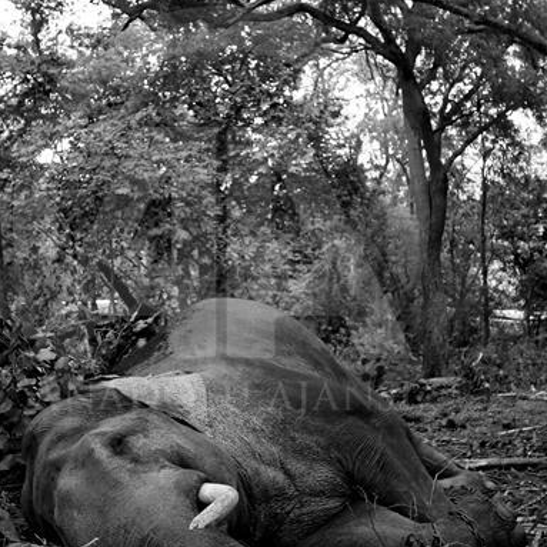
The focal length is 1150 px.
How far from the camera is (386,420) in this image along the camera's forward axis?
22.9 feet

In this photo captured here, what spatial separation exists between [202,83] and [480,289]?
8.03 metres

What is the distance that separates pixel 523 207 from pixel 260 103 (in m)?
6.88

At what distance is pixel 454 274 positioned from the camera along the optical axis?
24.1m

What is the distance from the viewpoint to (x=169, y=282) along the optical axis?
19.7 meters

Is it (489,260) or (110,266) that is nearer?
(110,266)

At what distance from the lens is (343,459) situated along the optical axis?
21.4 ft

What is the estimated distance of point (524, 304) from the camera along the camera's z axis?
23.9 metres

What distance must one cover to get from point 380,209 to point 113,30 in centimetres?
617

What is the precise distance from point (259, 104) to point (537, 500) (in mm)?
13572

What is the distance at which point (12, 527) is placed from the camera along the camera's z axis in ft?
16.9

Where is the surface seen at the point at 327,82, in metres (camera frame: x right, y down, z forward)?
(1.57, -5.53, 33.17)

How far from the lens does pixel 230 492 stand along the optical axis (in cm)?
476

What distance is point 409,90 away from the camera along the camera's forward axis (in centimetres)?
1885

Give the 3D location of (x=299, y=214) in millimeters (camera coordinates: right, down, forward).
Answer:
(483, -1104, 21716)

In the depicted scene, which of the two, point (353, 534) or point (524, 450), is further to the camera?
point (524, 450)

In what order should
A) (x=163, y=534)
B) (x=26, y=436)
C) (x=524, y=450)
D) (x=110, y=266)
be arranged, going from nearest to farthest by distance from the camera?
(x=163, y=534), (x=26, y=436), (x=524, y=450), (x=110, y=266)

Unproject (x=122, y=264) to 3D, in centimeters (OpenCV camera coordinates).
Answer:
(-257, -14, 1947)

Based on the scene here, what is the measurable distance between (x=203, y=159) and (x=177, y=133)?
1.01 meters

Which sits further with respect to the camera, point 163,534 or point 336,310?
point 336,310

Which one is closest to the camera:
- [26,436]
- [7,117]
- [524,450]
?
[26,436]

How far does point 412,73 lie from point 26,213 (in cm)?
711

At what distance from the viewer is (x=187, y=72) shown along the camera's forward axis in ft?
64.3
